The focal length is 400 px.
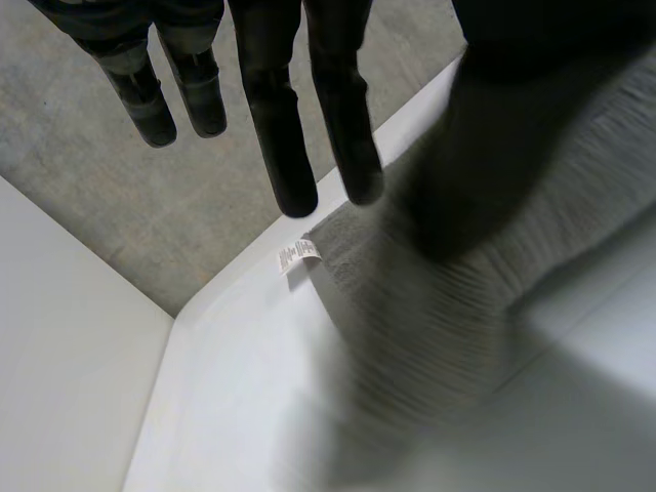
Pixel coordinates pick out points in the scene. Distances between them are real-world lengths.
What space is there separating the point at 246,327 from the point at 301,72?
40.5cm

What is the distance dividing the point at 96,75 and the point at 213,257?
0.315m

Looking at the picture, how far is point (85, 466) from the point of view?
1.191 ft

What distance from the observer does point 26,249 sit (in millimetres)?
500

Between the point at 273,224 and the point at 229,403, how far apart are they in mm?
354

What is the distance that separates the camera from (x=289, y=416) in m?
0.306

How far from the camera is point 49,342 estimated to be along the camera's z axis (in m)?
0.428

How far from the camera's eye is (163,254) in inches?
25.88

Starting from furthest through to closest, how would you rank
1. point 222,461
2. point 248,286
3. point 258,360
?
point 248,286, point 258,360, point 222,461

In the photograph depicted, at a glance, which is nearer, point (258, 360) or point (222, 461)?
point (222, 461)

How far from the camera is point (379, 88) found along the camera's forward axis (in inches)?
25.86

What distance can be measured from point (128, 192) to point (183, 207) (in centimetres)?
8.4

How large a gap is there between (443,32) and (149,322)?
65.7 cm

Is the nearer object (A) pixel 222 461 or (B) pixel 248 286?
(A) pixel 222 461

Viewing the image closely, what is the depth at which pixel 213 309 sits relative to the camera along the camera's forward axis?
567mm

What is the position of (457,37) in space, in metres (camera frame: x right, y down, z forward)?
(0.214, -0.353, 0.663)

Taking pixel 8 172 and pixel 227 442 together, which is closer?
pixel 227 442

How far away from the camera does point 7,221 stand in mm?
511

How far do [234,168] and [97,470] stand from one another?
437 millimetres

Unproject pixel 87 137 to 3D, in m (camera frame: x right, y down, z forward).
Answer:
(-0.355, -0.164, 0.587)

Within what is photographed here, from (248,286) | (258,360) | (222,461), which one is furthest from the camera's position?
(248,286)

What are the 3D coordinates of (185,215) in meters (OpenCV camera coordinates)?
(-0.232, -0.054, 0.648)

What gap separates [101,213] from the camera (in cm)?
62.1
